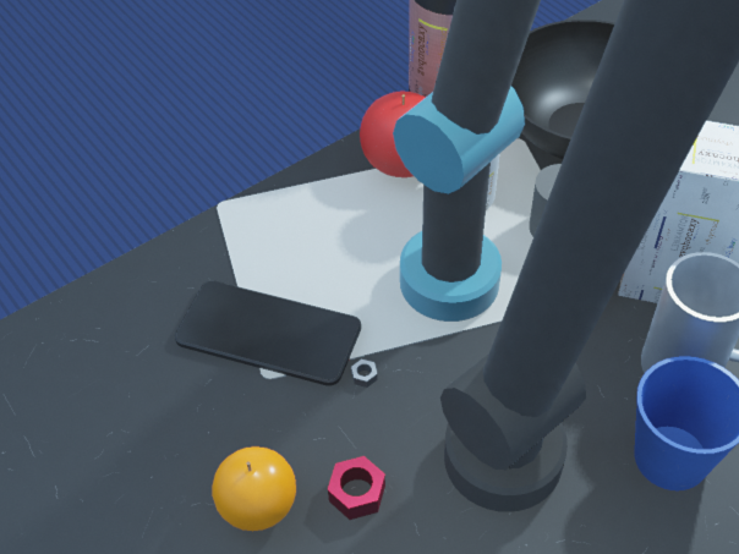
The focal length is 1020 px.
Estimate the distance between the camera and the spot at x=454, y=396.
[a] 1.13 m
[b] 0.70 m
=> b
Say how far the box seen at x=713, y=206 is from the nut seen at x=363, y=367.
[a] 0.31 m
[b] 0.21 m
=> a
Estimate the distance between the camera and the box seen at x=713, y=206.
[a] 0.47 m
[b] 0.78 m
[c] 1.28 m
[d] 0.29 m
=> b
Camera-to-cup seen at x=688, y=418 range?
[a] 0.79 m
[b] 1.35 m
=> a
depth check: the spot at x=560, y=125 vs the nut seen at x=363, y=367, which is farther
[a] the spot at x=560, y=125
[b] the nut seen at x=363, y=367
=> a
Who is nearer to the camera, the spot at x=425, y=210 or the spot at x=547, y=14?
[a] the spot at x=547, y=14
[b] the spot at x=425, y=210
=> b
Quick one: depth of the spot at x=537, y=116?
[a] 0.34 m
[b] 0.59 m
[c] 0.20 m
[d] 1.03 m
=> d
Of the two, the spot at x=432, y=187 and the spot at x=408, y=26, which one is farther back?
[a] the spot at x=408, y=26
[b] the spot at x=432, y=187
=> a
